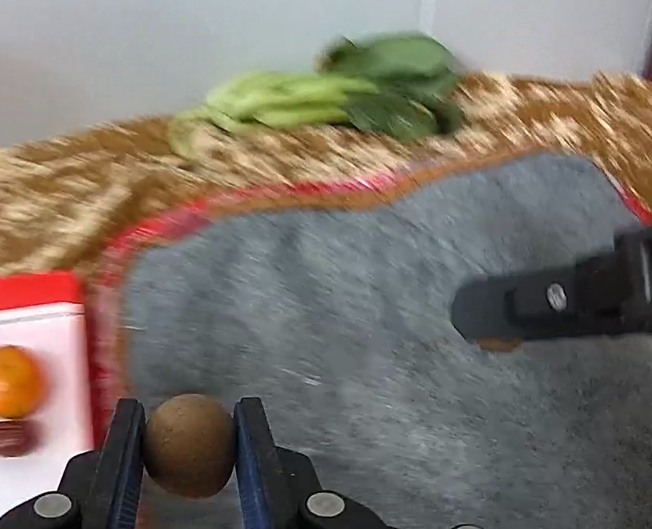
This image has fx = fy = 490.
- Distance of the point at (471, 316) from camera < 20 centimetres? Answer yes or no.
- yes
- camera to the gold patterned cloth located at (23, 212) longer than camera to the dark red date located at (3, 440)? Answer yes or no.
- yes
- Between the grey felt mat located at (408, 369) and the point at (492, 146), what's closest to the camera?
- the grey felt mat located at (408, 369)
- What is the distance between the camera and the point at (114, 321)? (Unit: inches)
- 8.1 inches
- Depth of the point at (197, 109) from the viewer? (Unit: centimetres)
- 36.5 centimetres
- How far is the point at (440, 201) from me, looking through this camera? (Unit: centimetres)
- 29.8 centimetres
